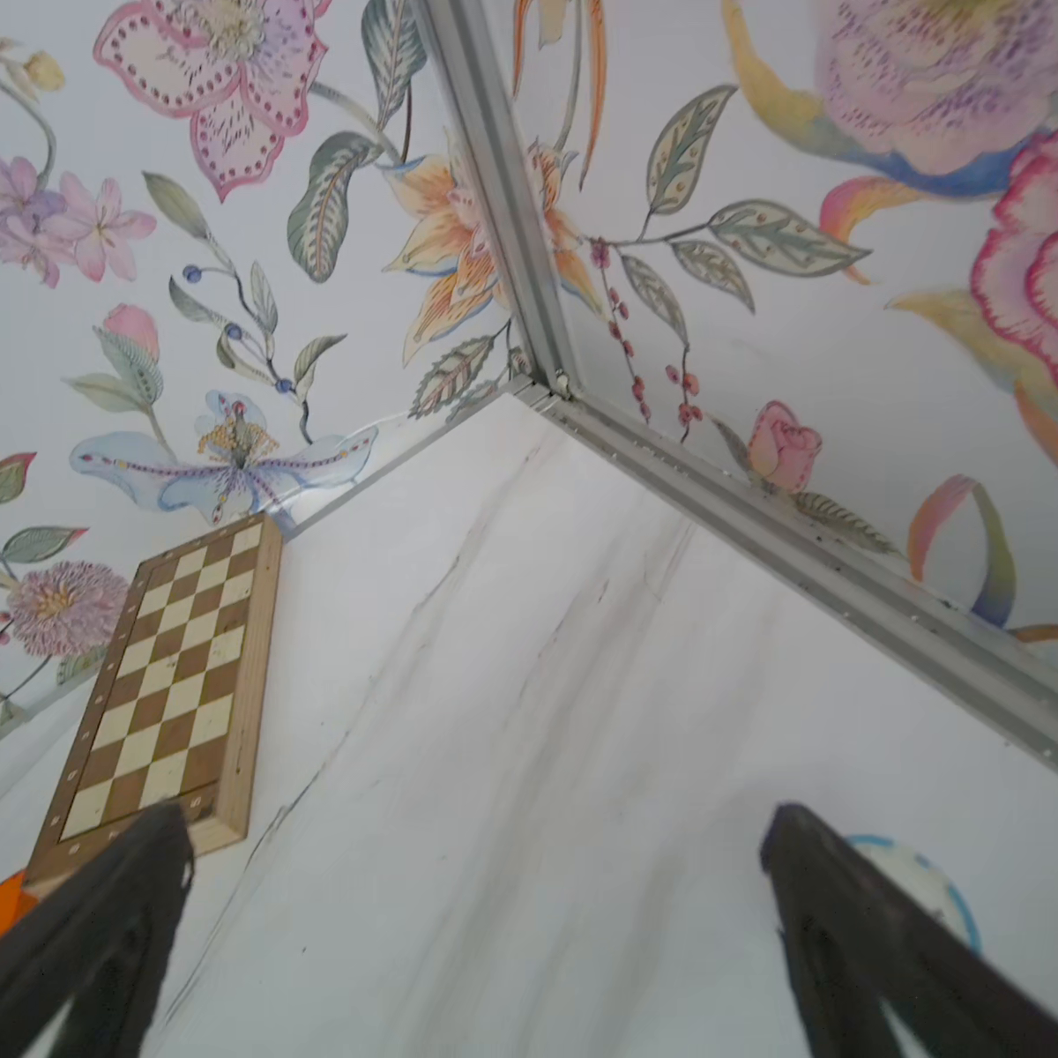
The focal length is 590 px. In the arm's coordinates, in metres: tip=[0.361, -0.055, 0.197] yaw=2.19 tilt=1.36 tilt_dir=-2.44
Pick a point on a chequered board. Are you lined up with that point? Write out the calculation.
Chequered board: at (170, 696)
Spot straight below the gripper: below the image
Error right in the image ≈ -0.261 m
Error up in the image ≈ 0.176 m
Image right, in the arm's axes = (cos(yaw), sin(yaw)) = (cos(2.19), sin(2.19)) = (-0.580, 0.814)
Image up, in the arm's axes = (-sin(yaw), cos(yaw)) = (-0.814, -0.580)
Move = error right · image right + error up · image up = -0.261 · (-0.580, 0.814) + 0.176 · (-0.814, -0.580) = (0.008, -0.315) m
Target = tip + move = (0.361, -0.055) + (0.008, -0.315) = (0.369, -0.370) m
Distance to move = √(0.008² + (-0.315)²) = 0.315 m
Lined up (within 0.02 m)? 0.315 ≥ 0.02, so no
